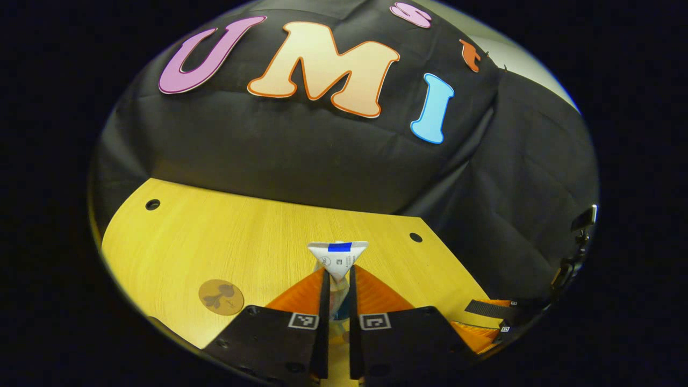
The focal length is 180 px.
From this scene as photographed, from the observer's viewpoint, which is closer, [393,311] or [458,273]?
[393,311]

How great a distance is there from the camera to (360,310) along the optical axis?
0.076 metres

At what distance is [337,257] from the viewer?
0.128 m

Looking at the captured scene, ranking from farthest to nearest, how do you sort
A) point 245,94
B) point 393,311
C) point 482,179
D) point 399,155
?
point 482,179 > point 399,155 > point 245,94 > point 393,311

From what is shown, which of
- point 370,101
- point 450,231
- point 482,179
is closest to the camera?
point 370,101

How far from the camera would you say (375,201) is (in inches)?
24.48

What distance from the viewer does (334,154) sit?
0.466 metres

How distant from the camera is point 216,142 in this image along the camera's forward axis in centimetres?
33.3

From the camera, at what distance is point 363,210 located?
62.2cm

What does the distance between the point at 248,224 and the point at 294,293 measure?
340 millimetres

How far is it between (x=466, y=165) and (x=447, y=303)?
685 mm

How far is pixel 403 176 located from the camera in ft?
1.916

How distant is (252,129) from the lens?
0.353 meters

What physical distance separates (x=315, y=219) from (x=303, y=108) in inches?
13.48

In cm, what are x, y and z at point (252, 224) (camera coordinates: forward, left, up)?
(37.4, 22.3, -7.7)

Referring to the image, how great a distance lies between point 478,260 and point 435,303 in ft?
1.583

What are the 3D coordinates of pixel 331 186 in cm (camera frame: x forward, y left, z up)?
(52.7, 4.0, 3.4)

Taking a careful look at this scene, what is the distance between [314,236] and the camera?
0.415 metres

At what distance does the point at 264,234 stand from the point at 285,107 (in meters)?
0.349

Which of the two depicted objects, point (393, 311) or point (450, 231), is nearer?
point (393, 311)

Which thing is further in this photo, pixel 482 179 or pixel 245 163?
pixel 482 179

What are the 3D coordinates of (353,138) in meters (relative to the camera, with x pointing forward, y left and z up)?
(0.452, -0.027, 0.184)

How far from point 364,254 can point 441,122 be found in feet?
1.854
